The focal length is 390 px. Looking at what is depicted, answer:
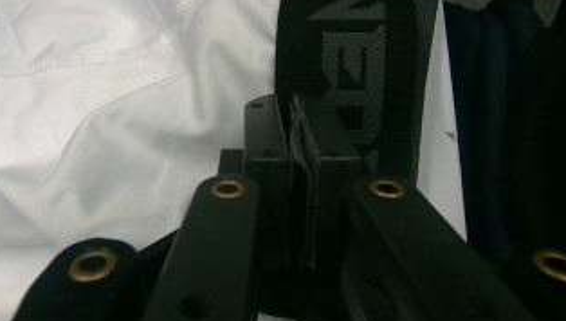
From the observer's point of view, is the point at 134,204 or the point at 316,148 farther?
the point at 134,204

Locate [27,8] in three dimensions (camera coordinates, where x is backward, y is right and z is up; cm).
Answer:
(-14.6, -10.2, 6.1)

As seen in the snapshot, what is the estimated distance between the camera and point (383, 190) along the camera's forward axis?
76 mm

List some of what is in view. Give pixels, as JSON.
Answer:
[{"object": "waistband", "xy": [361, 36]}]

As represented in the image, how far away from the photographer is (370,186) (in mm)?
76

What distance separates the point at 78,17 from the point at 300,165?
4.42 inches

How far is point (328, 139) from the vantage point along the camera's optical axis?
0.271ft

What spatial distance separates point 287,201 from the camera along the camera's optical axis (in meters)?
0.082

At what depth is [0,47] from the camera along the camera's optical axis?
0.136m

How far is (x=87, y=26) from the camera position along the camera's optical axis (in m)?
0.138

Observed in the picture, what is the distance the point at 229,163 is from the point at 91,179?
52 millimetres

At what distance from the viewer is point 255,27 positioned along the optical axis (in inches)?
4.44

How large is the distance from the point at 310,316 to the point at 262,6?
8.6 cm

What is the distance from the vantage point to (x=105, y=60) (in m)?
0.130

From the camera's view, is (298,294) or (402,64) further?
(402,64)

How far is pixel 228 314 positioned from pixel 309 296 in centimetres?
4.4

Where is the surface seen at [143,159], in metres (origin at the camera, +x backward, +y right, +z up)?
(-0.110, -0.040, 0.000)

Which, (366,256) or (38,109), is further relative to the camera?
(38,109)
